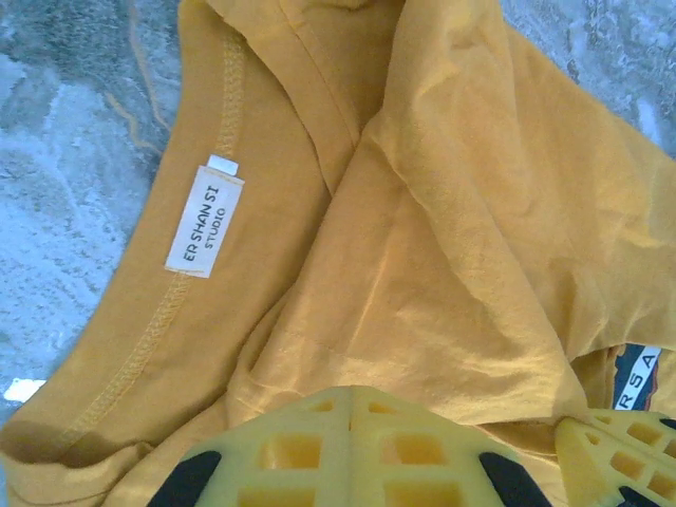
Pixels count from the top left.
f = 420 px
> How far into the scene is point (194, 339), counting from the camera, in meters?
0.16 m
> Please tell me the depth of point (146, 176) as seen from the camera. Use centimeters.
15 cm
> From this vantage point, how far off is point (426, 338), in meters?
0.17 m
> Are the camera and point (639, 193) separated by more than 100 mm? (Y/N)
Y
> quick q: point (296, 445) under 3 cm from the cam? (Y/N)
N
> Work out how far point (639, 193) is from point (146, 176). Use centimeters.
22 cm
